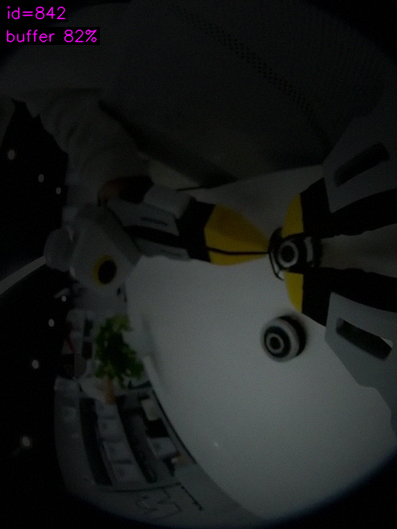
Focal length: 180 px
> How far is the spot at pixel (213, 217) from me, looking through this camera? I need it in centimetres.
12.0 cm
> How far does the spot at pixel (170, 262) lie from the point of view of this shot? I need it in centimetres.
41.4 cm
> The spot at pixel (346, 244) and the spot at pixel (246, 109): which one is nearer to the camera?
The spot at pixel (346, 244)
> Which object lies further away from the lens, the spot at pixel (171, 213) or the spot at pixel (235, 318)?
The spot at pixel (235, 318)
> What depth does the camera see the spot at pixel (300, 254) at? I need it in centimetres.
11.4 cm
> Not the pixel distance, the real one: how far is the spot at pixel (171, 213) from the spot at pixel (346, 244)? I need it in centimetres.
12.9 cm
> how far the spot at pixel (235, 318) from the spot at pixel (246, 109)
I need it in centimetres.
23.5 cm
